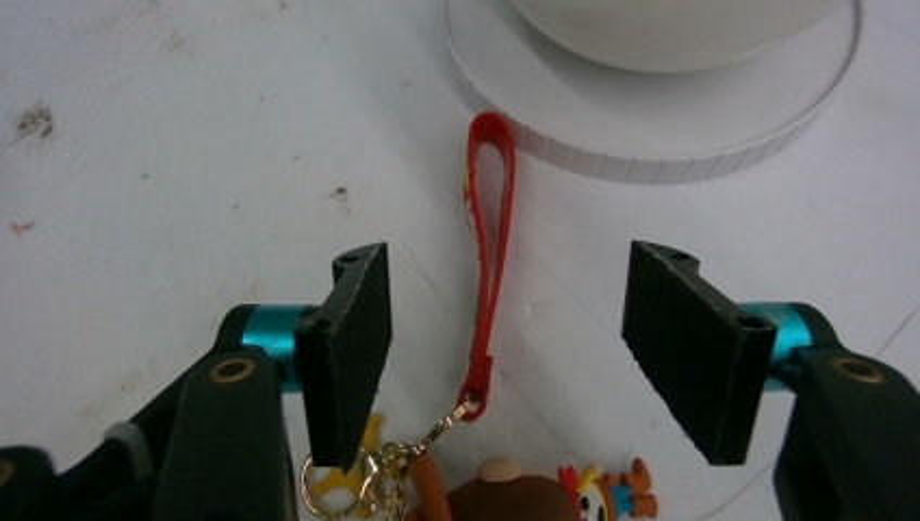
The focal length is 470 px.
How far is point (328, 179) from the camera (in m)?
0.190
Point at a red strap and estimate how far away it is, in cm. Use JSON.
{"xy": [489, 131], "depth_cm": 18.5}
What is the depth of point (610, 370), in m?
0.153
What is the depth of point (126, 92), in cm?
21.9
